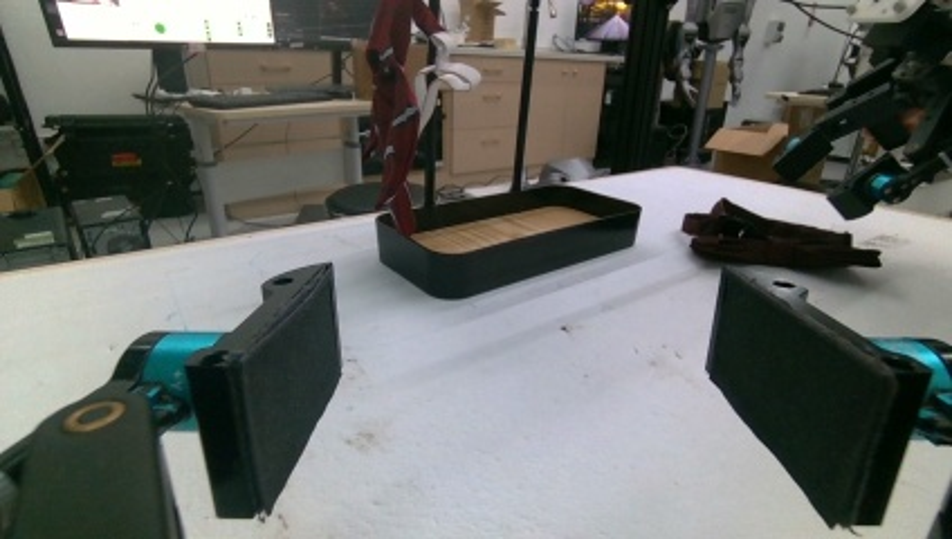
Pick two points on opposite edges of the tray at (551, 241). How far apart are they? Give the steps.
True size: about 19.7 cm
Edge pixels: (385, 262), (637, 219)
Size in pixels = sqrt((637 - 385)^2 + (262 - 219)^2) = 256 px
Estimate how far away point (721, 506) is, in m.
0.160
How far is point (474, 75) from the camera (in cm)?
28.5
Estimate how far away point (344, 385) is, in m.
0.213
